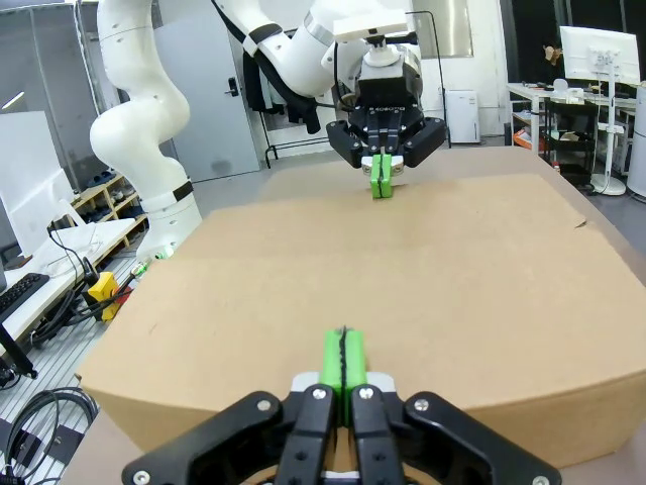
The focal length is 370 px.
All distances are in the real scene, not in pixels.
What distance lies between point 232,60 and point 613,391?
385.7cm

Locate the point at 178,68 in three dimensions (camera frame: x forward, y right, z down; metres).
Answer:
(3.276, -1.544, -1.954)

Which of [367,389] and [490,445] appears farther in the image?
[367,389]

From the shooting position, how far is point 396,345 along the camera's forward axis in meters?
0.158

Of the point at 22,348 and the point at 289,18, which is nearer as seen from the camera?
the point at 22,348

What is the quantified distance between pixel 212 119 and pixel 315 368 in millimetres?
3914

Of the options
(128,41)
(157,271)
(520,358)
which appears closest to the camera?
(520,358)

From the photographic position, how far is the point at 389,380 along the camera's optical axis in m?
0.113

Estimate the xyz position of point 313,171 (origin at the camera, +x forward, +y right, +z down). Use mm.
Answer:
(782, -22, -178)

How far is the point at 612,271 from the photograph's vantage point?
0.566ft

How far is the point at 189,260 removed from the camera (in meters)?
0.278

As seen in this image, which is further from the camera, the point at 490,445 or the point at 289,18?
the point at 289,18

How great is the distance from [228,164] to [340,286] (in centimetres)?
394.2

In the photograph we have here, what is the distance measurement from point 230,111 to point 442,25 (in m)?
2.419

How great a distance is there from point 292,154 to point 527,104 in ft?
8.492

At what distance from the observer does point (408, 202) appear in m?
0.306

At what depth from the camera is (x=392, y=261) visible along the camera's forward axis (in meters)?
0.225

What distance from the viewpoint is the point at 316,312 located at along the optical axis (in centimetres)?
18.8

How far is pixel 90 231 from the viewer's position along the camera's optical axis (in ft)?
3.240

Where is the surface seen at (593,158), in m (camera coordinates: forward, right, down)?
(2.152, 2.072, -0.721)

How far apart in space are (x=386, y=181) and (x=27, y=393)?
750 millimetres

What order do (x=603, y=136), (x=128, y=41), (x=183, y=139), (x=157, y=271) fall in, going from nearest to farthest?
(x=157, y=271), (x=128, y=41), (x=603, y=136), (x=183, y=139)

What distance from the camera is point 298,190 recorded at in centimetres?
69.1
